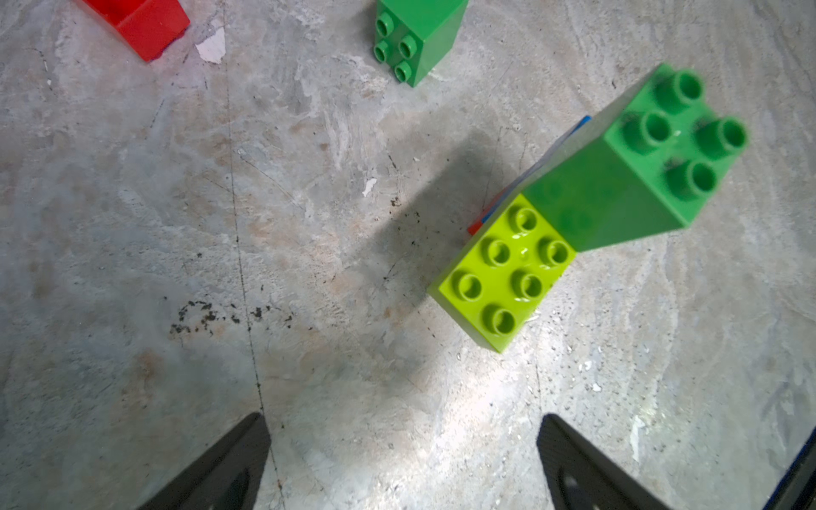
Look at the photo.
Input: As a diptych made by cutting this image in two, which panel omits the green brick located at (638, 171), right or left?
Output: left
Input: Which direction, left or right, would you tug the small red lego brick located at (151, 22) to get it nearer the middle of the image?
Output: right
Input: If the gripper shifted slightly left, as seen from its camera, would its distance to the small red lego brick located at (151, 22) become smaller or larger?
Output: smaller
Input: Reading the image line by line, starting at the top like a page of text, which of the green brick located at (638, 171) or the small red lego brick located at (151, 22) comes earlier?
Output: the small red lego brick
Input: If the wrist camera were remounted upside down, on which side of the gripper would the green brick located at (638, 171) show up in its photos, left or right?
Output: left
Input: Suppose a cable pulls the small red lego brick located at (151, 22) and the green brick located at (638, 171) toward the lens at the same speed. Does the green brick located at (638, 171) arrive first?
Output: yes
